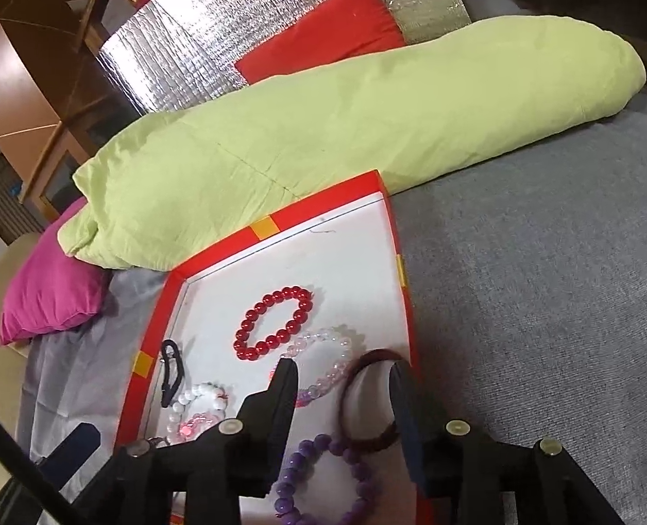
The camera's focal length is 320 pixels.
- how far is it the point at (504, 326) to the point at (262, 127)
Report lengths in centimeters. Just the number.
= 27.8
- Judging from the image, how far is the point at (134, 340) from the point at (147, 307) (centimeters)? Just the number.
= 7.0
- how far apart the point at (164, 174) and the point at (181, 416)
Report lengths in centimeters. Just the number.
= 26.6
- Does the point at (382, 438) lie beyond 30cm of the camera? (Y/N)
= N
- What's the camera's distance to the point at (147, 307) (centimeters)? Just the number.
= 42.9
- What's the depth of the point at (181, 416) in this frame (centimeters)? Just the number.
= 22.1
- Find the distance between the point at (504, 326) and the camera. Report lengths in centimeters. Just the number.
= 14.9
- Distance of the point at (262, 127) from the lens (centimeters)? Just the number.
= 29.9
